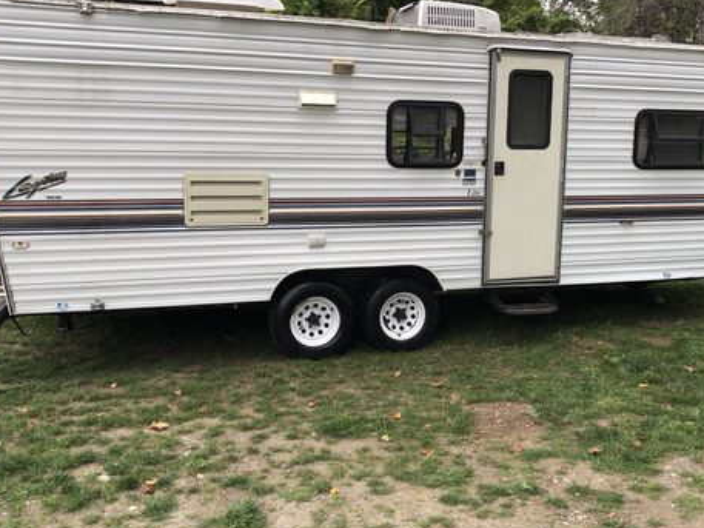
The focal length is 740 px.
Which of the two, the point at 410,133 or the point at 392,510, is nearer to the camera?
the point at 392,510

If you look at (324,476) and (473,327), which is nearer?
(324,476)

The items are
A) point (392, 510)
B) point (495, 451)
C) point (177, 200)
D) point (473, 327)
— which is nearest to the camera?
point (392, 510)

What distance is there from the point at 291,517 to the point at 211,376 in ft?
7.79

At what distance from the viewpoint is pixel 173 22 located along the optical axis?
5611mm

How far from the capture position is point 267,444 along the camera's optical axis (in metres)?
4.76

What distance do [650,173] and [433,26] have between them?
2.52 metres

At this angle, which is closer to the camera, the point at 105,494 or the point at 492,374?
the point at 105,494

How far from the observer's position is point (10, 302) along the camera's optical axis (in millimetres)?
5579

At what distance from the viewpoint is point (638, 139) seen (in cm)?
686

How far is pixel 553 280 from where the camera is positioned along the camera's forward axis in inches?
268

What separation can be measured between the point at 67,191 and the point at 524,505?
384 cm

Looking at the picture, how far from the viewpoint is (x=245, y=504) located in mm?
3938

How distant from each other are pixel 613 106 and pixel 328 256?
299 centimetres

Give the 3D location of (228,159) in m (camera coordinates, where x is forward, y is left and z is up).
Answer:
(5.85, 0.96, 0.82)

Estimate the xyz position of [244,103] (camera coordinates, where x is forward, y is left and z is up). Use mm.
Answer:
(5829, 838, 1250)

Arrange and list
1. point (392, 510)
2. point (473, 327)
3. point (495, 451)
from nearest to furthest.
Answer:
point (392, 510) < point (495, 451) < point (473, 327)

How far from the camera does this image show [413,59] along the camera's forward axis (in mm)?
6154

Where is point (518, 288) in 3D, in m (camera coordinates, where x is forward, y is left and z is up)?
(6.85, -1.55, -0.23)

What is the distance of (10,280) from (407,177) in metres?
3.15

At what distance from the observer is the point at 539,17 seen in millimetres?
17456

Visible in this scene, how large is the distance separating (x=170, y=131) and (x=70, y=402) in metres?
2.11

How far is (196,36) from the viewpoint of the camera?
18.6 ft
